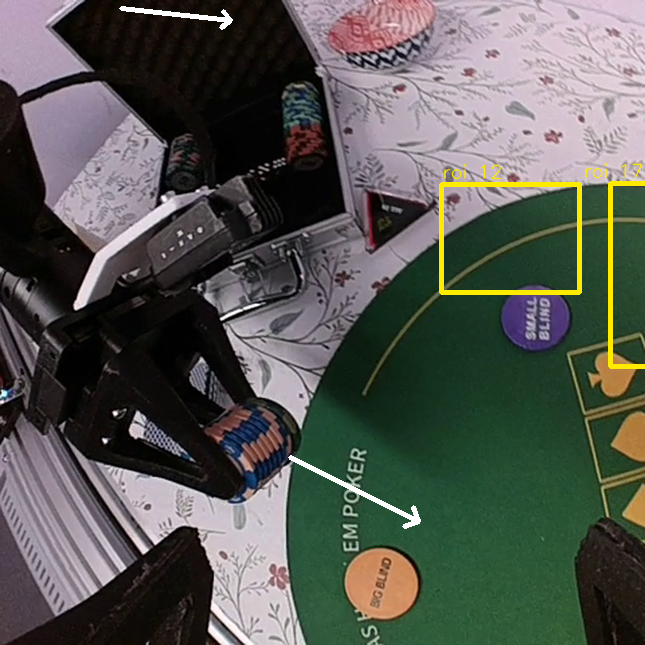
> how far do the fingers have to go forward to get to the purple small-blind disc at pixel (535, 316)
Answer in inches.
roughly 8 inches
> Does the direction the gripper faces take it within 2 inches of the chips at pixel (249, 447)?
no
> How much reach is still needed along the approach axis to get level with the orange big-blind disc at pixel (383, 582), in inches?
roughly 4 inches
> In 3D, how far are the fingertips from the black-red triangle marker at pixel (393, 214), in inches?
roughly 12 inches
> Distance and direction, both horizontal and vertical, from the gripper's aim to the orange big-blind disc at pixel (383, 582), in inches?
left 0 inches / down 7 inches
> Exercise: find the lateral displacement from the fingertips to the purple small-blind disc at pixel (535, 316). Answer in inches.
right 4 inches
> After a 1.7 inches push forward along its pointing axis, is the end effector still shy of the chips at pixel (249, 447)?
yes
